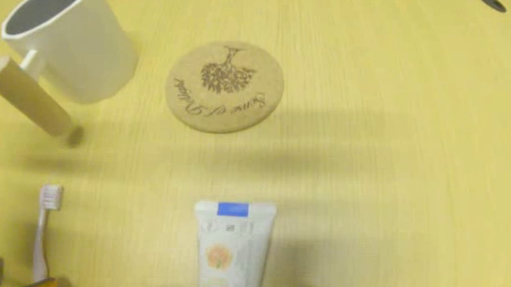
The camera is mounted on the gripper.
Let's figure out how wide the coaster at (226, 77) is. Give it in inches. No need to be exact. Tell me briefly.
Measured across, the coaster at (226, 77) comes to 4 inches.
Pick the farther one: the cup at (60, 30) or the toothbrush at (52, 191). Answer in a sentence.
Of the cup at (60, 30) and the toothbrush at (52, 191), the one farther from the camera is the toothbrush.
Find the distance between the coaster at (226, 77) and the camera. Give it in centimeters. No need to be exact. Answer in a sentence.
The estimated depth of the coaster at (226, 77) from the camera is 22 centimeters.
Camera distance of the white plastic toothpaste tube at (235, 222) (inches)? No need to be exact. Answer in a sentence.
The camera is separated from the white plastic toothpaste tube at (235, 222) by 7 inches.
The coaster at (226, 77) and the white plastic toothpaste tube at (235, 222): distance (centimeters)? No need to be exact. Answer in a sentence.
As the crow flies, the coaster at (226, 77) to the white plastic toothpaste tube at (235, 222) is 12 centimeters.
